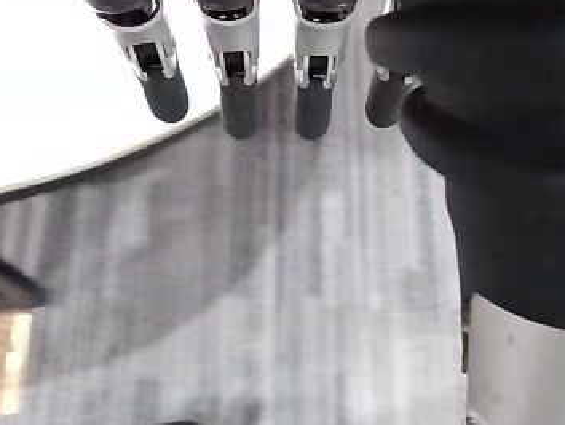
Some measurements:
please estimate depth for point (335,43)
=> 16.0 cm
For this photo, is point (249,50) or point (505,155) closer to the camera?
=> point (505,155)
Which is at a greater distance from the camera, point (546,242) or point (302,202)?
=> point (302,202)
